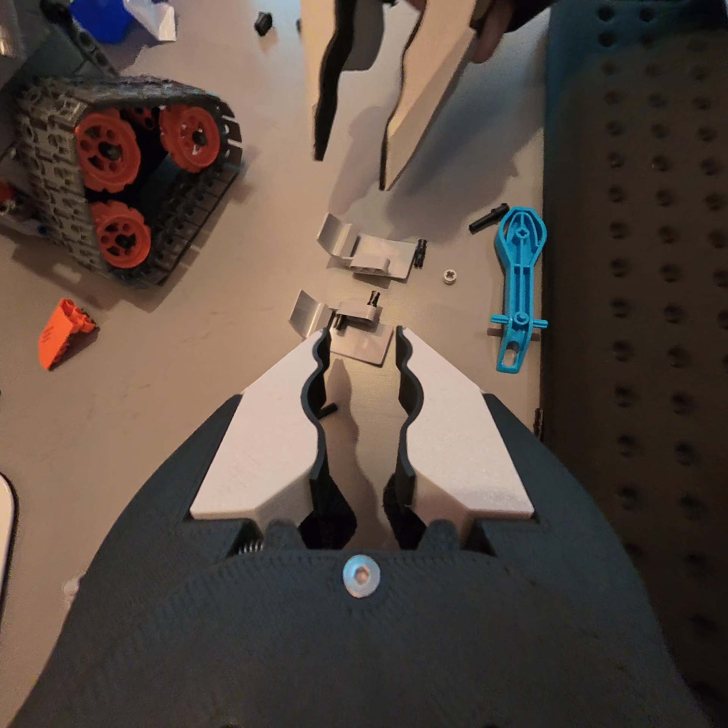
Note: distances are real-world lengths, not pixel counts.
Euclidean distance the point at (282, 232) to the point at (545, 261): 16 cm
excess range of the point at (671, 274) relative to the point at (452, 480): 8 cm
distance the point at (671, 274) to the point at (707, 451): 8 cm
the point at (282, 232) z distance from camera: 20 cm
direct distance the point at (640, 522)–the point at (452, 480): 12 cm
